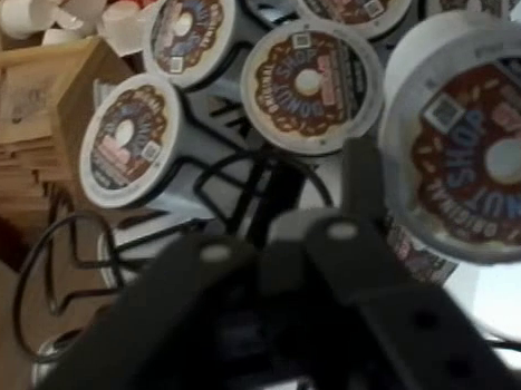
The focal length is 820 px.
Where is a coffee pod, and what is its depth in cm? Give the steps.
Location: (503, 136)
Edge pixels: (490, 263), (515, 23)
Size in the image = sqrt((515 - 490)**2 + (263 - 23)**2) = 241 px
Real size ~ 4.8 cm
Distance = focal length * real size / size in the image = 820 * 4.8 / 241 = 16.3 cm
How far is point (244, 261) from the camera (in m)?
0.116
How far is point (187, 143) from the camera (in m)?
0.282
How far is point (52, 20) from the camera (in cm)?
60.9
